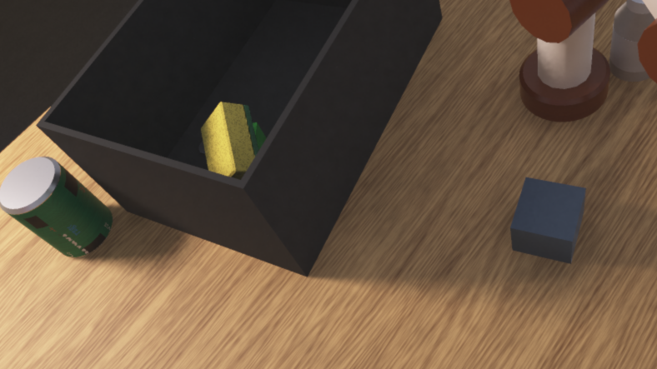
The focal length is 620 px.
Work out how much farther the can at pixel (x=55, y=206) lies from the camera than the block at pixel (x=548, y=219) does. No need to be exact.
5 inches.

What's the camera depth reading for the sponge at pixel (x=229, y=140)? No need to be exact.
26 inches.

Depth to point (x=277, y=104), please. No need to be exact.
31 inches.

